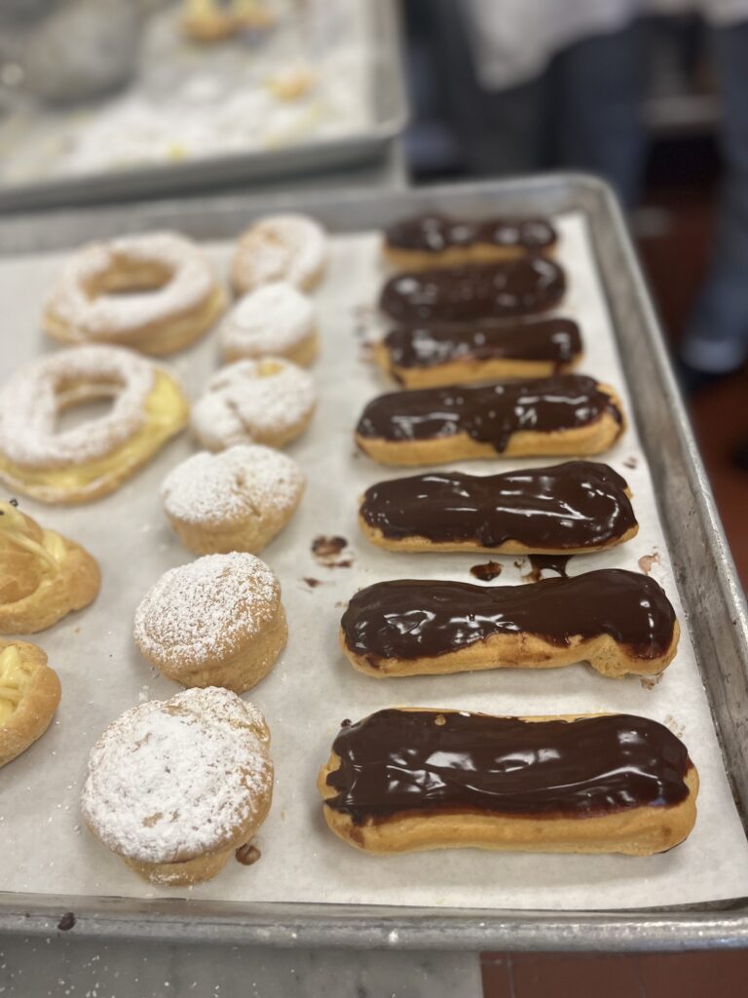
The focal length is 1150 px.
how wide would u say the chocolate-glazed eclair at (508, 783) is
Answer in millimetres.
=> Probably around 45 millimetres.
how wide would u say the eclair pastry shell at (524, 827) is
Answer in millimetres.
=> Probably around 47 millimetres.
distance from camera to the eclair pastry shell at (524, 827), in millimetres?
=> The depth is 403 millimetres.
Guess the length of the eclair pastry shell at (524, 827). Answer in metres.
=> I'd put the eclair pastry shell at (524, 827) at 0.128 metres.
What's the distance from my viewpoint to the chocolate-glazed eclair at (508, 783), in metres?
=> It's about 0.407 metres away.
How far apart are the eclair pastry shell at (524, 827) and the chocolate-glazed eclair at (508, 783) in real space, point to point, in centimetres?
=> ~1.6 centimetres
